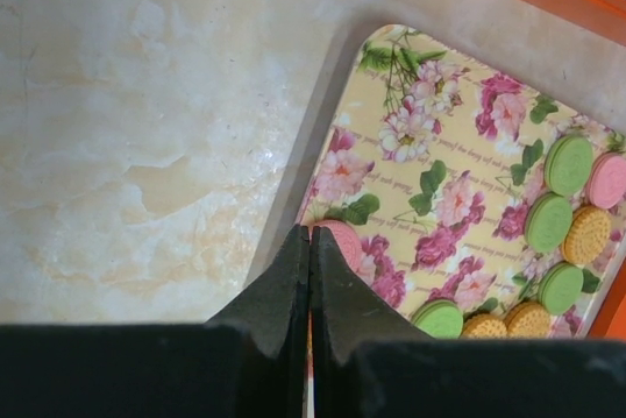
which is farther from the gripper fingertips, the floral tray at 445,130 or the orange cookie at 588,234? orange cookie
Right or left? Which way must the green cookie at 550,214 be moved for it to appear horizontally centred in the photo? left
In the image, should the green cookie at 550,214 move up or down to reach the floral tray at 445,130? up
